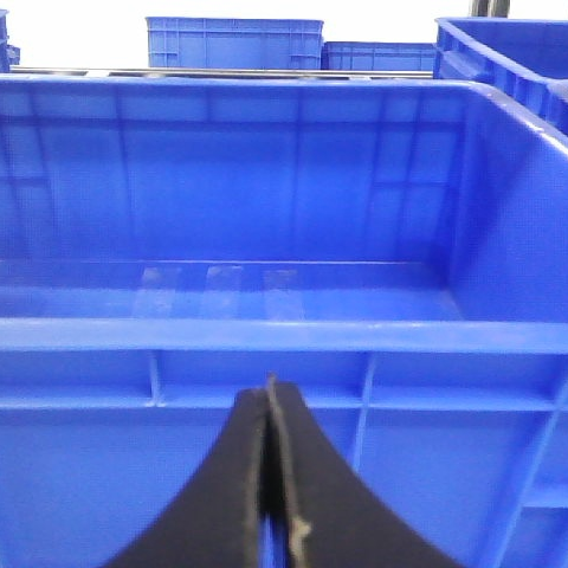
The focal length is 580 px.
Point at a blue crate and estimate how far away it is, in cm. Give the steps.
Pixel: (182, 42)
Edge pixels: (147, 41), (320, 45)
Apparent size = sqrt((320 - 147)^2 + (45 - 41)^2) = 173 px
Real size: about 34.4 cm
Depth = focal length * real size / apparent size = 580 * 34.4 / 173 = 115.3 cm
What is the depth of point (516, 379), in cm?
17.8
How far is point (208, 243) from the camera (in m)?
0.48
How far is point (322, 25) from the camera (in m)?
1.15
